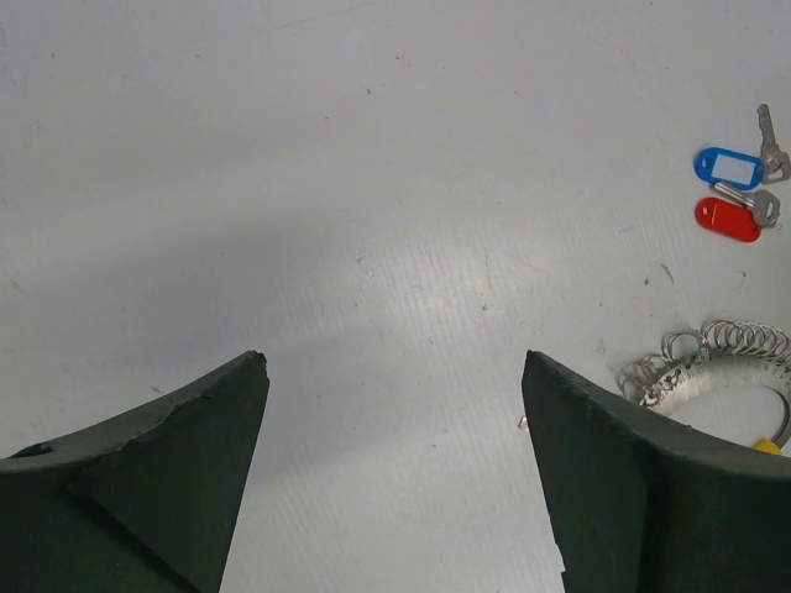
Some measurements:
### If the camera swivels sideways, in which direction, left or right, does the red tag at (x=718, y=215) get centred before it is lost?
Right.

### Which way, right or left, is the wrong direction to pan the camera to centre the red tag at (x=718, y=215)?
Left.

